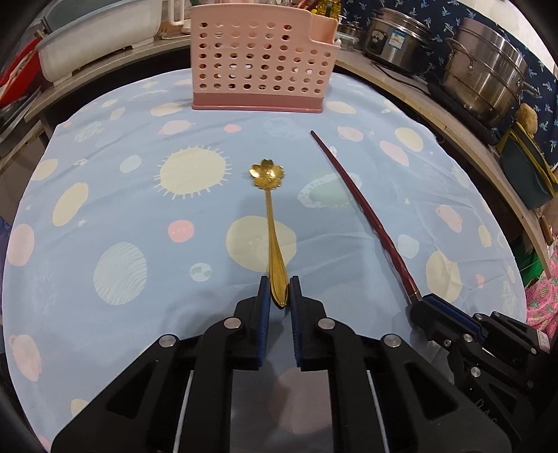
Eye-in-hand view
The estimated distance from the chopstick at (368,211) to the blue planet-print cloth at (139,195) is 19.6 centimeters.
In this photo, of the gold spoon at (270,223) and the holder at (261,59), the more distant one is the holder.
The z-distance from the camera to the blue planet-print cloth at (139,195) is 15.2 centimeters.
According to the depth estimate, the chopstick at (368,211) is 17.4 centimeters from the camera.
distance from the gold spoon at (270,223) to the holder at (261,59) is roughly 19.8 centimeters
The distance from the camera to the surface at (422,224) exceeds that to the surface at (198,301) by 6.2 centimeters.
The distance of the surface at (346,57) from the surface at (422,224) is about 60.7 centimeters.
